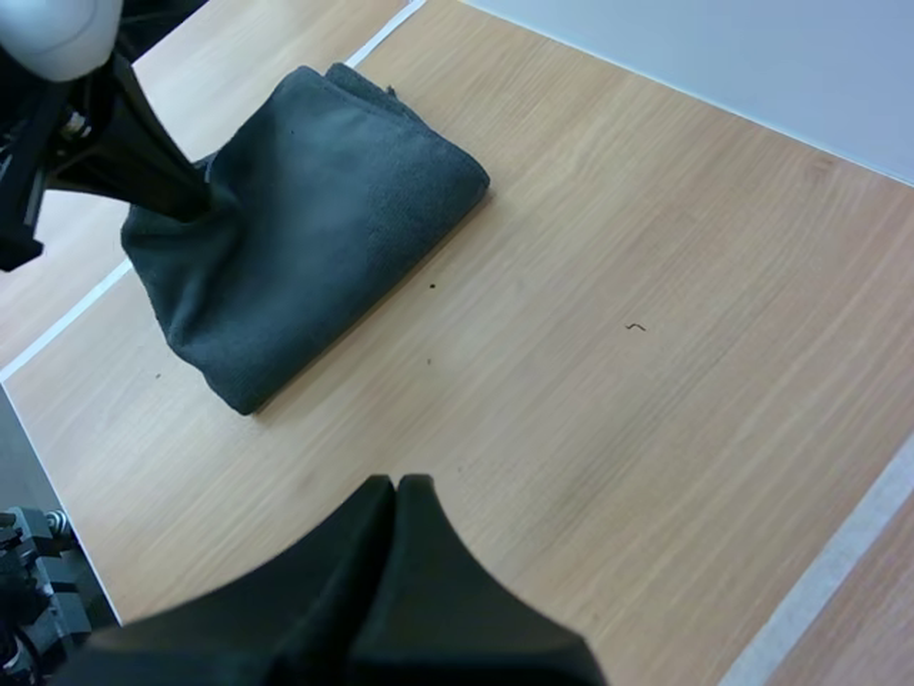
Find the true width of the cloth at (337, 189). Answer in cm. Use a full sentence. The span of the cloth at (337, 189) from edge to edge is 20.5 cm.
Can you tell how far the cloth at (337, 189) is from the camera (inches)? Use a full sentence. In this image, the depth of the cloth at (337, 189) is roughly 13.4 in.
